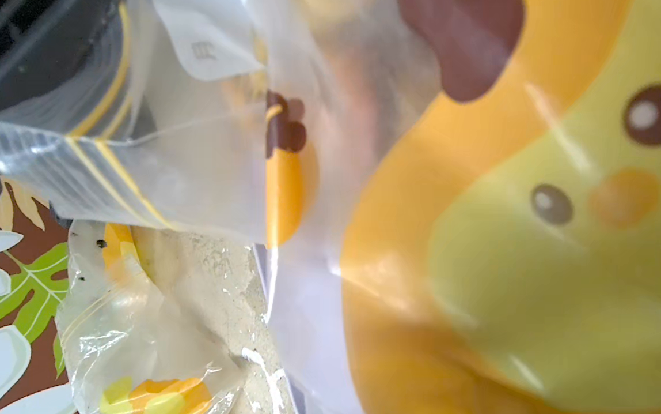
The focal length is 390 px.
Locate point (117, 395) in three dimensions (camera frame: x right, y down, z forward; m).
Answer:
(-0.169, 0.141, 0.313)

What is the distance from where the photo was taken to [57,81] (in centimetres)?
9.4

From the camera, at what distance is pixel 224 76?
0.091 m

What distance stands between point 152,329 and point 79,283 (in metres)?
0.140

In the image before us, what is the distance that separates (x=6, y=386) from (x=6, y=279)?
0.151 meters

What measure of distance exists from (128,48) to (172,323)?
32.6cm

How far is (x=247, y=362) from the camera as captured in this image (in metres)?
0.306

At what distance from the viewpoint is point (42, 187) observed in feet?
0.307

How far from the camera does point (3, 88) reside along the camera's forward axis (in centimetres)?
9.0

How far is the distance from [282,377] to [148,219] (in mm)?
198

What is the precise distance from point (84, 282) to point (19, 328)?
1.071 ft

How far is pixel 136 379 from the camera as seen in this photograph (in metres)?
0.320

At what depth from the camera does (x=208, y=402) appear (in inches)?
12.11

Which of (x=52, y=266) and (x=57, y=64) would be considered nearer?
(x=57, y=64)

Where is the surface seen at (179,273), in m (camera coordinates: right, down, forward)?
(-0.152, 0.064, 0.404)

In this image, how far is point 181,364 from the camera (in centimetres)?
32.9

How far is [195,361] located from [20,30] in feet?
0.956

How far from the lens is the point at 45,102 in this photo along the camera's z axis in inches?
3.60

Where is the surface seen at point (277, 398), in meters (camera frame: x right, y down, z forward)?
(-0.038, 0.129, 0.275)
